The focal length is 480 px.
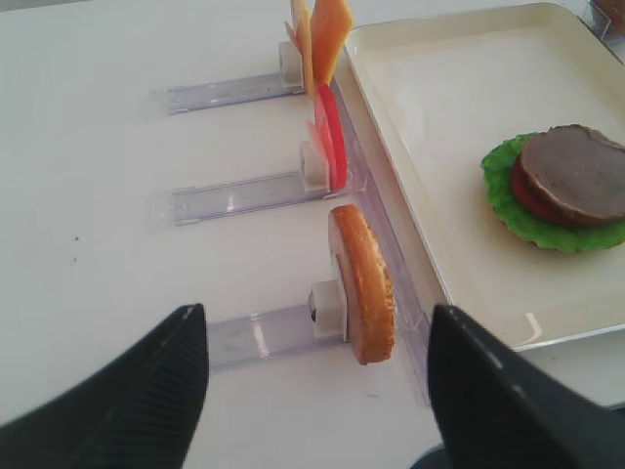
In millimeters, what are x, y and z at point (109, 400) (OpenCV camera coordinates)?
(-32, 29, 75)

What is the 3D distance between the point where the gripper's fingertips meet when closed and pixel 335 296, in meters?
0.177

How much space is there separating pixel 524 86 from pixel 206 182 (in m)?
0.324

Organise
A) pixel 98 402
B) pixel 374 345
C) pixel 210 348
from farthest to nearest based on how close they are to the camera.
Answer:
1. pixel 210 348
2. pixel 374 345
3. pixel 98 402

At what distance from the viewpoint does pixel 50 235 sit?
0.385 meters

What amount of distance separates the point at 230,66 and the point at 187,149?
0.124m

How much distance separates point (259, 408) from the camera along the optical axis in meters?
0.302

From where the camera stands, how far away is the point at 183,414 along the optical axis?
102 millimetres

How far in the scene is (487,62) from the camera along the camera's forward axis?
0.503 meters

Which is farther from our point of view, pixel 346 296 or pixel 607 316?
pixel 607 316

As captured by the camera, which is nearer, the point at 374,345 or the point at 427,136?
the point at 374,345

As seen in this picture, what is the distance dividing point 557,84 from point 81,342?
478mm

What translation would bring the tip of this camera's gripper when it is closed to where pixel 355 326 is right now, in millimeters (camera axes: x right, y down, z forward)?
(23, 35, 146)

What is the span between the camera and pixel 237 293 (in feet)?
1.146

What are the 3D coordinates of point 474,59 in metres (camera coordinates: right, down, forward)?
(0.169, -0.163, 0.506)

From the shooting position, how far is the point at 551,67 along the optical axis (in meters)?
0.493

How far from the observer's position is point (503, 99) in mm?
469

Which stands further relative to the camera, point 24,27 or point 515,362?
point 24,27

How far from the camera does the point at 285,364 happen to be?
31.8cm

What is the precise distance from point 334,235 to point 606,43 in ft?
1.347

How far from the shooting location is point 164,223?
389 millimetres

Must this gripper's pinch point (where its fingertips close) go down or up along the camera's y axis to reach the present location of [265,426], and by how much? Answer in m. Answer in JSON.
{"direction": "down", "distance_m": 0.102}

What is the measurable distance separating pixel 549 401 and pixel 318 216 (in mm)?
317

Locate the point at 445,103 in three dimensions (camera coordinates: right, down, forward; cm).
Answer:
(12.9, -10.8, 46.8)

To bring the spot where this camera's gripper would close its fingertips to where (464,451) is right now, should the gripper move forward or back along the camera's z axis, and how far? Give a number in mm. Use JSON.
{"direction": "back", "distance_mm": 25}

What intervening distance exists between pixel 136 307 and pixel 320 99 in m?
0.203

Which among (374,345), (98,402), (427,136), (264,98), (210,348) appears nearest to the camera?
(98,402)
